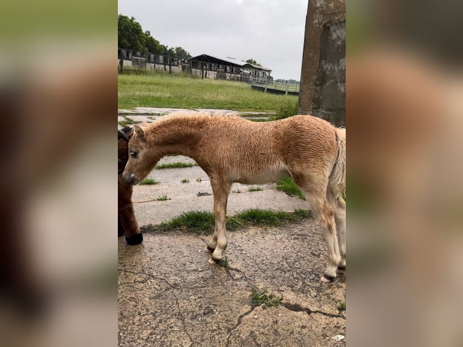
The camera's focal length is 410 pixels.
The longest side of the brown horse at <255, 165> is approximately 1.16 m.
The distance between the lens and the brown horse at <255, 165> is 2.17 m.
